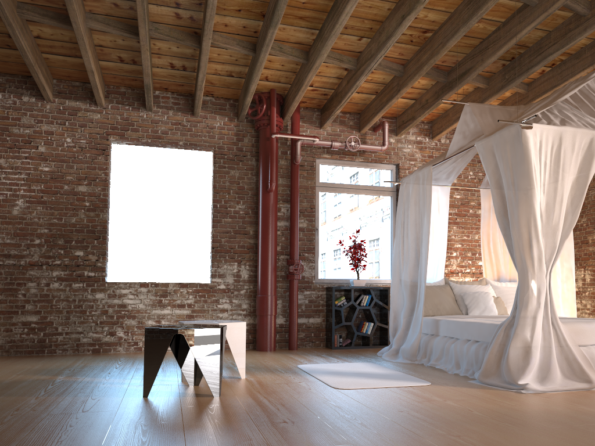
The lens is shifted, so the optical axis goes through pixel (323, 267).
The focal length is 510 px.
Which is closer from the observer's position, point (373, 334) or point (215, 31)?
point (215, 31)

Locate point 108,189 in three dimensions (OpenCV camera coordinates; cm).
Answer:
(-273, -100, 654)

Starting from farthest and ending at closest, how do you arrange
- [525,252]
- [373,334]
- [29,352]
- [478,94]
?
1. [373,334]
2. [478,94]
3. [29,352]
4. [525,252]

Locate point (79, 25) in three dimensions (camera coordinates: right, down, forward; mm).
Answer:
(-2246, -2227, 4713)

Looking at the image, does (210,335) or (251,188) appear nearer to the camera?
(210,335)

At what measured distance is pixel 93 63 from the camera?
553 centimetres

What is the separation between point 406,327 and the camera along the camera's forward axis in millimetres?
5767

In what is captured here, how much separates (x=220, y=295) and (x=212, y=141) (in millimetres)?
2064

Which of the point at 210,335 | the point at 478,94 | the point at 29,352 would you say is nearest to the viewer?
the point at 210,335

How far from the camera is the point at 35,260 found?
6.16 meters

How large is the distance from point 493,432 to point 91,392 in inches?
110

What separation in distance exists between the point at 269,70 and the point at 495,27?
258 centimetres

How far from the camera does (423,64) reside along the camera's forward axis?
5583mm

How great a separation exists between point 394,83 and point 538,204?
2999 millimetres

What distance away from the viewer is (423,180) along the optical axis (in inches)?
220

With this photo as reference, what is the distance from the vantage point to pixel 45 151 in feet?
20.5

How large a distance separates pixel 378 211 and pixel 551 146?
3.59 meters

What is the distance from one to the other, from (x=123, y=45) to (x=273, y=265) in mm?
3051

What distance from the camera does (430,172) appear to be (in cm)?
546

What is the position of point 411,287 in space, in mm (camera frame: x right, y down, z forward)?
(993, 224, 5774)

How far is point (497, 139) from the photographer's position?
4.36 metres

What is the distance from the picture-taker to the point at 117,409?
10.5 ft

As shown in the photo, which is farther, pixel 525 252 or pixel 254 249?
pixel 254 249
